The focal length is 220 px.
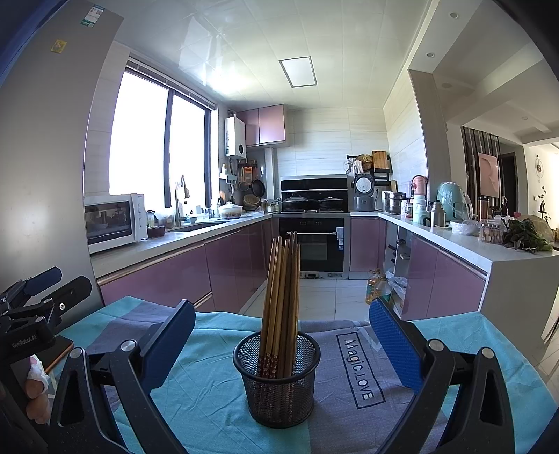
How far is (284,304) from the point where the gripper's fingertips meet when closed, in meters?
0.114

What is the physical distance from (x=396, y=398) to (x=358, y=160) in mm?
2922

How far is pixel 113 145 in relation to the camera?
1.049m

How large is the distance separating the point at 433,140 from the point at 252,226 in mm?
1858

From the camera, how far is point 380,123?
249.7 centimetres

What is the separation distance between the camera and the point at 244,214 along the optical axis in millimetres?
2456

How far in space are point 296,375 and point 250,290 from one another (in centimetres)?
184.6

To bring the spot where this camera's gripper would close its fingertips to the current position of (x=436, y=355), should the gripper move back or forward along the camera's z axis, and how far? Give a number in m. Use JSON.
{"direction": "back", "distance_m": 0.075}

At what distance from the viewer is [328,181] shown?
107.93 inches

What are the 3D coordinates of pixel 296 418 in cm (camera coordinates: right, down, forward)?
(1.7, 19.7, 18.0)

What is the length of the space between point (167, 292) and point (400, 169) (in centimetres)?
258.9

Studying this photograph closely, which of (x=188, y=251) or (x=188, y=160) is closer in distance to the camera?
(x=188, y=251)

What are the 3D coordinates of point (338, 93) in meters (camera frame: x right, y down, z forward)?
(0.715, -1.862, 2.156)

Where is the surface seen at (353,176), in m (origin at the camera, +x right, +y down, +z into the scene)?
(0.975, -0.883, 2.701)

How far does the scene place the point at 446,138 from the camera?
129.1cm

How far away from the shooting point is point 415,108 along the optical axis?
4.438ft

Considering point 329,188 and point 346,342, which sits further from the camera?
point 329,188

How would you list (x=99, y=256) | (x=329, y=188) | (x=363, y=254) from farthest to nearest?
(x=329, y=188) → (x=363, y=254) → (x=99, y=256)

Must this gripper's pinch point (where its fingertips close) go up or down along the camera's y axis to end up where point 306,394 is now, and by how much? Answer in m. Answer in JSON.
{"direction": "down", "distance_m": 0.122}

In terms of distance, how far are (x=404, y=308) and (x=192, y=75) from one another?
2777 millimetres

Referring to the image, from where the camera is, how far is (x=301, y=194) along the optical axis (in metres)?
2.741

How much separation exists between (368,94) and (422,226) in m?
2.064

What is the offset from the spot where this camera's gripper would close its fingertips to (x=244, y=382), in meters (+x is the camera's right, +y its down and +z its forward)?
(-0.038, 0.106, 0.053)

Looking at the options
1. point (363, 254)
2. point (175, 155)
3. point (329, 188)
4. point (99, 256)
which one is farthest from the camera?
point (329, 188)

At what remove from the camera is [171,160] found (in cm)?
177.9

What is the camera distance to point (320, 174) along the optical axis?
2.864 meters

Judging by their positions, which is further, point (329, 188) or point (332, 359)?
point (329, 188)
